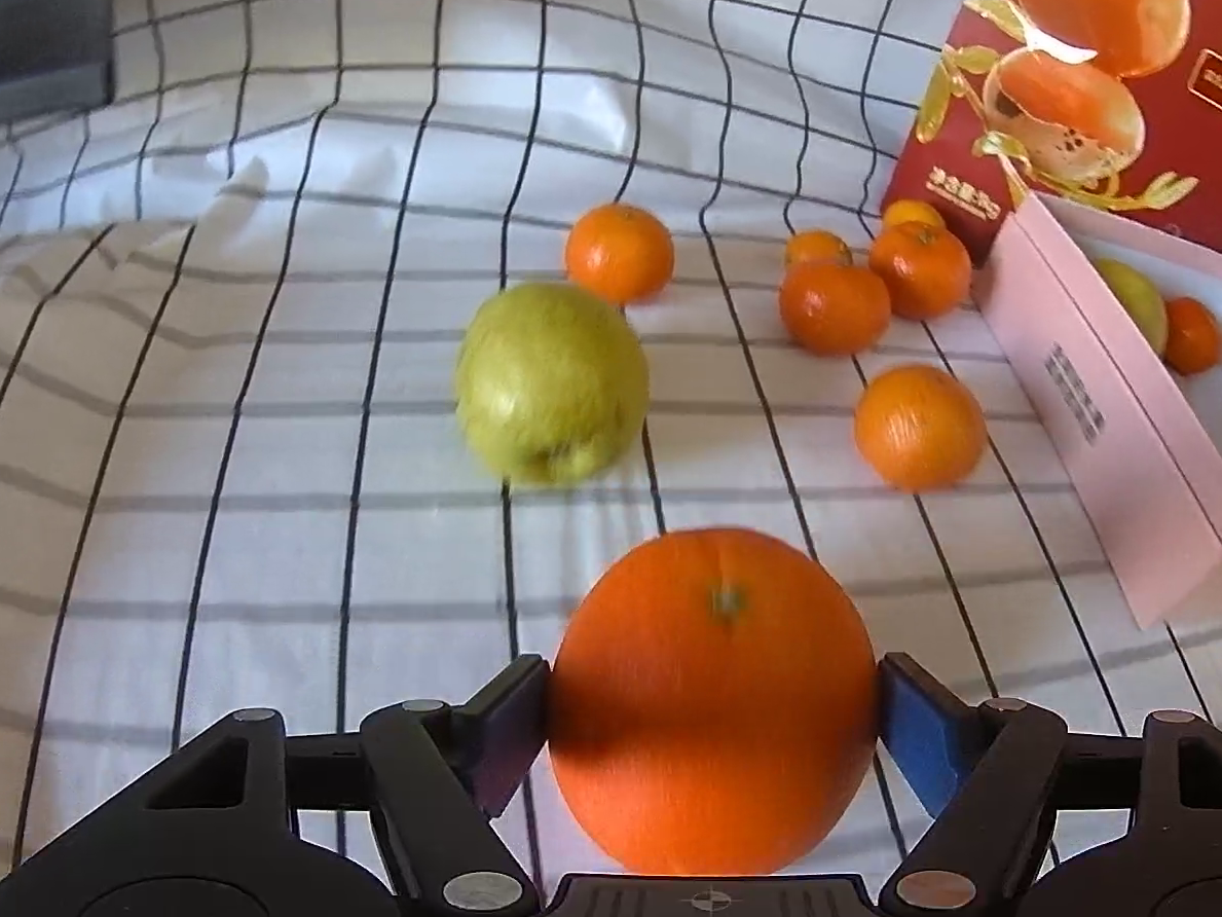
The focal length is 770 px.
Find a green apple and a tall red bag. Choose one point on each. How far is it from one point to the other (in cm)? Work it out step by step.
Green apple: pixel (553, 383), depth: about 20.0 cm
Tall red bag: pixel (1168, 10), depth: about 27.0 cm
Difference across the image: about 33.2 cm
Depth difference = 27.0 - 20.0 = 7.0 cm
Distance = sqrt(difference across the image^2 + depth difference^2) = sqrt(33.2^2 + 7.0^2) = 33.9 cm
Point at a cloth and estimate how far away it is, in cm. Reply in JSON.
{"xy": [294, 111], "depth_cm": 27.9}
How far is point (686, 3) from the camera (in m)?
0.344
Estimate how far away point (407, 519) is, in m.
0.219
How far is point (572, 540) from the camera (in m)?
0.229
